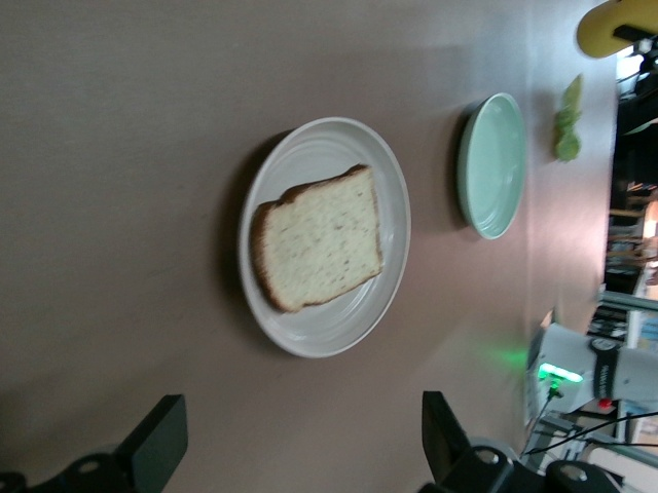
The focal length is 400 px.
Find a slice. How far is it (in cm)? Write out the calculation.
Pixel: (316, 249)
Edge pixels: (300, 184), (339, 295)
Size in the image = √((339 - 300)² + (295 - 184)²) = 118 px
True size ≈ 10.2 cm
Depth = focal length · true size / size in the image = 400 · 10.2 / 118 = 34.6 cm
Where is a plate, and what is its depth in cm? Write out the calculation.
Pixel: (327, 146)
Edge pixels: (324, 118), (324, 356)
Size in the image = 356 - 118 = 238 px
True size ≈ 19.4 cm
Depth = focal length · true size / size in the image = 400 · 19.4 / 238 = 32.6 cm
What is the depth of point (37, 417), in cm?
21.1
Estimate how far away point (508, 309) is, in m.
0.733
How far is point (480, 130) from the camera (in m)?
0.548
